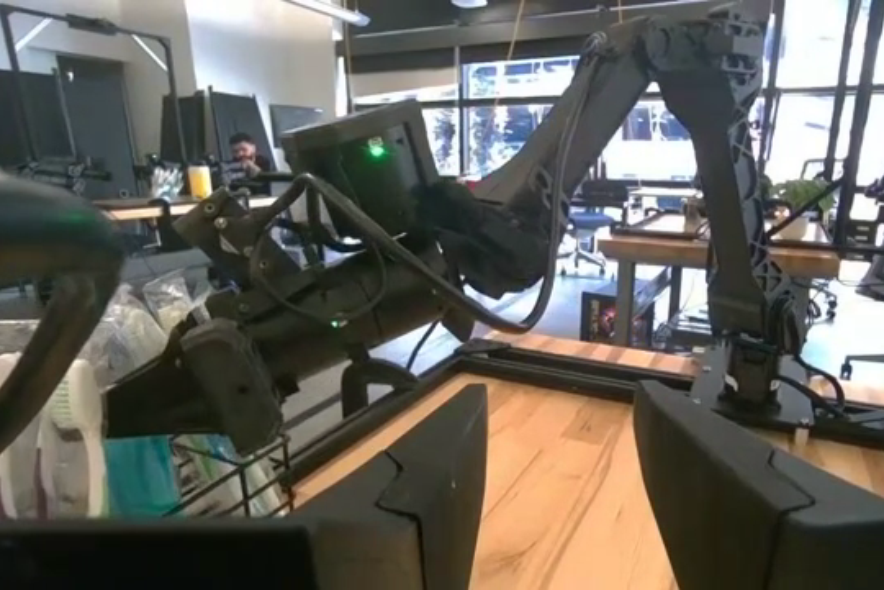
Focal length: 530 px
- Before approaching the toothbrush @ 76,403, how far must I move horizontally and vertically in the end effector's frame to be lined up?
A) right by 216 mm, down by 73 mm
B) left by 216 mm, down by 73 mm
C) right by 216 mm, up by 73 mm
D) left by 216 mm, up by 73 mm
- B
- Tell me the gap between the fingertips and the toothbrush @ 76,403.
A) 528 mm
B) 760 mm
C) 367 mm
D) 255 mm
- D
